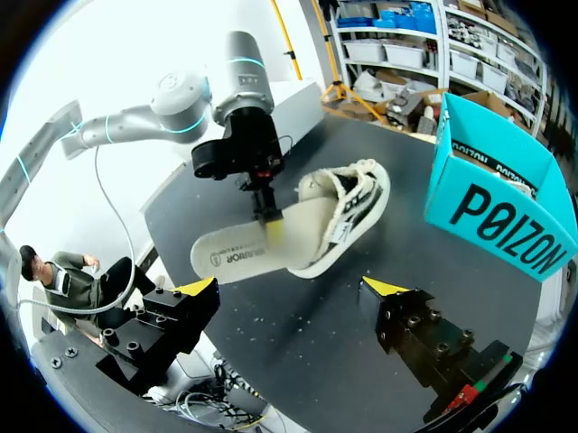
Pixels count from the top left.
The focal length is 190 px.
Which is the more faraway one, the surface at (297, 354) or the surface at (400, 149)?
Answer: surface at (400, 149)
Find the depth of the insole at (240, 254). Answer in inches. Number only.
Answer: 8.6
Can you tell how far the surface at (278, 59) is from the camera in inches? Number only.
Answer: 61.4
